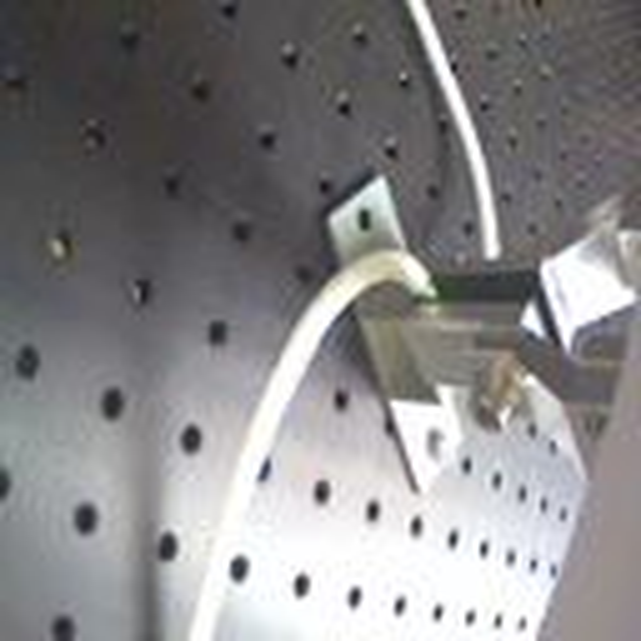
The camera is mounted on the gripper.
### what is distance of the spot at pixel (498, 132) to the camera
[centimeters]
23.8 cm.

### Taking 6 cm as the threshold, is the spot at pixel (167, 418) beyond it from the camera? Yes or no?
Yes.

### Checking: how far is the spot at pixel (62, 468) from my camera right now? [centimeters]
12.4 cm.

### Judging by depth only, is the spot at pixel (583, 197) nearer to the viewer than the spot at pixel (202, 428)? Yes or no?
No.

### At what distance from the camera does the spot at pixel (22, 277) appear? [centimeters]
11.9 cm.

